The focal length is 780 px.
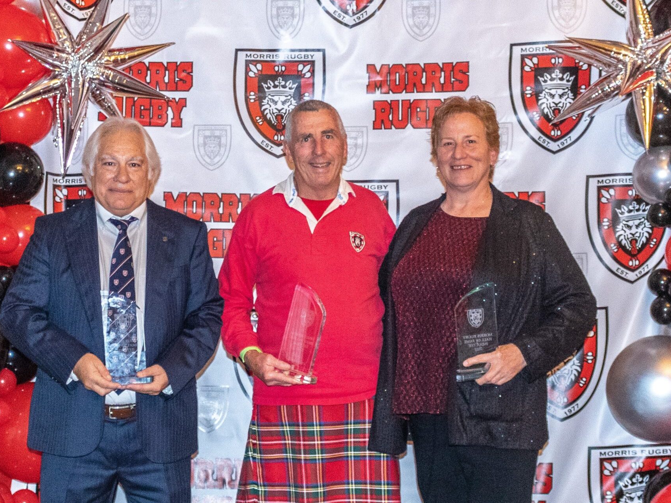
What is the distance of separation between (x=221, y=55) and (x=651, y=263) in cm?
207

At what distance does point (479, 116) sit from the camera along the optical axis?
2522 mm

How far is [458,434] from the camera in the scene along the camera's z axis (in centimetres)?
235

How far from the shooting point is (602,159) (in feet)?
10.7

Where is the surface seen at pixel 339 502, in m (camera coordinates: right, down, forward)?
(0.01, 0.85, 2.65)

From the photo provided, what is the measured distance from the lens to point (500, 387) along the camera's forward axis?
2.39m

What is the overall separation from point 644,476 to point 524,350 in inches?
53.3

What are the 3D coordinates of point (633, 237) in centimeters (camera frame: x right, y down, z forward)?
(126, -6, 324)

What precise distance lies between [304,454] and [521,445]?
734mm

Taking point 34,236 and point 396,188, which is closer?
point 34,236

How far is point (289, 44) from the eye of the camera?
345 cm

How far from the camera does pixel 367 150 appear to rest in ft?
11.3

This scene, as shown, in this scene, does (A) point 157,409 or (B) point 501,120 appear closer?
(A) point 157,409

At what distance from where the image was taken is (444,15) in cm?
337

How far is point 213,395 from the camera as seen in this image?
3.51 m

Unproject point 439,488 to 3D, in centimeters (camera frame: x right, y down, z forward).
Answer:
(32, 74, 242)

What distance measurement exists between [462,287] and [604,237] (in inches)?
44.5

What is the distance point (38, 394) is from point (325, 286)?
3.24ft

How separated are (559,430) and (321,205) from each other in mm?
1496

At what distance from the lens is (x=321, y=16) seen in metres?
3.44

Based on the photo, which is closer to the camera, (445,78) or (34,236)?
(34,236)
